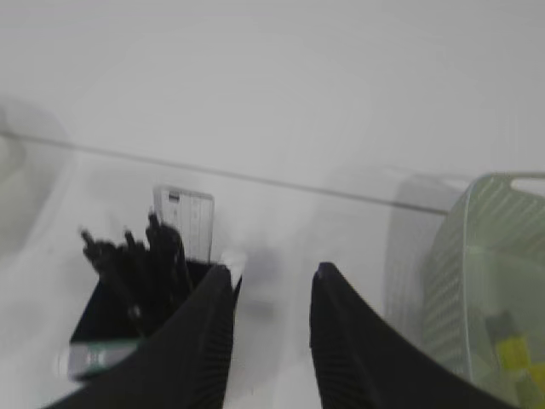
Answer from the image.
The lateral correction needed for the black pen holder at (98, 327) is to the left.
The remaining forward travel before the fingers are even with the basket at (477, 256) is 0.207m.
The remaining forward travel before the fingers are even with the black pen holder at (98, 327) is 0.069m.
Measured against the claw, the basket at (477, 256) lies right.
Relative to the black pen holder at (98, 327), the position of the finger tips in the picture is higher.
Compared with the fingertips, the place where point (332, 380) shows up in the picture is lower.
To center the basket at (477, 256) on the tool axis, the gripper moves 0.185m to the right and 0.134m down.
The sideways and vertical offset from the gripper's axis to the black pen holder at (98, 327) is 0.087m to the left and 0.080m down.
